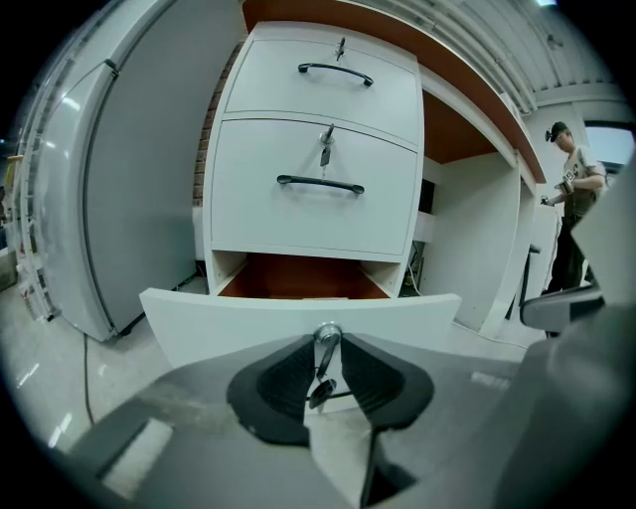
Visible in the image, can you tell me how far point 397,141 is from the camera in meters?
0.18

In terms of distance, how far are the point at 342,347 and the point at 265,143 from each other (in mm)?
241

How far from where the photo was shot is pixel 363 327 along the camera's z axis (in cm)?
11.8

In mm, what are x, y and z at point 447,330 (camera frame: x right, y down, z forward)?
(149, 86, 138)

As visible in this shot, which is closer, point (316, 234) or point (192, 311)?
point (192, 311)

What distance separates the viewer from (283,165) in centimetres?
17.3

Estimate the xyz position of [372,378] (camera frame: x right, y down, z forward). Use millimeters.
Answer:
(27, 66, 68)

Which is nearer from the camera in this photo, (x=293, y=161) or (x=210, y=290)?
(x=293, y=161)

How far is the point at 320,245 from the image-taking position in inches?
8.25

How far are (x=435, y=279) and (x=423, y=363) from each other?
806 mm

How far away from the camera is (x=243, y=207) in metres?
0.18

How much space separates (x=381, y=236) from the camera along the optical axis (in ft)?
0.72

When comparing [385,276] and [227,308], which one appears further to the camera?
[385,276]

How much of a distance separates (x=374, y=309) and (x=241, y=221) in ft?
0.62

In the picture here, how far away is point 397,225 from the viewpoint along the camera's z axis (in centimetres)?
21.8

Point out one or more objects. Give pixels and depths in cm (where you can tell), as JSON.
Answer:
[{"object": "key", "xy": [320, 383]}, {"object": "round lock", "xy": [327, 336], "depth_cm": 10.7}]

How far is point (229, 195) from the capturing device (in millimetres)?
171

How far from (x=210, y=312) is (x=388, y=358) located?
12.6 centimetres
